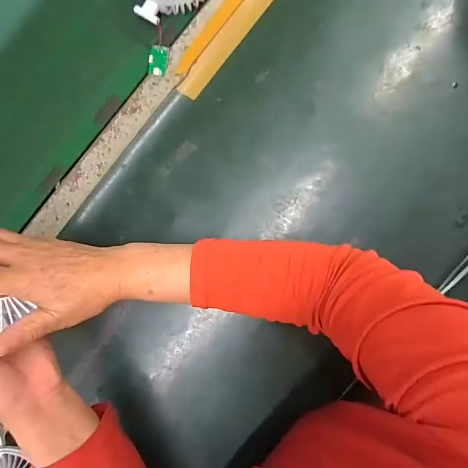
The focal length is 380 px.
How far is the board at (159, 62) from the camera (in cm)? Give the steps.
Edge pixels: (160, 45), (155, 76)
Actual span ≈ 3.5 cm
Apparent span = √((160 − 155)² + (76 − 45)²) = 31 px
Distance = focal length × actual span ÷ apparent span = 380 × 3.5 ÷ 31 = 42.9 cm
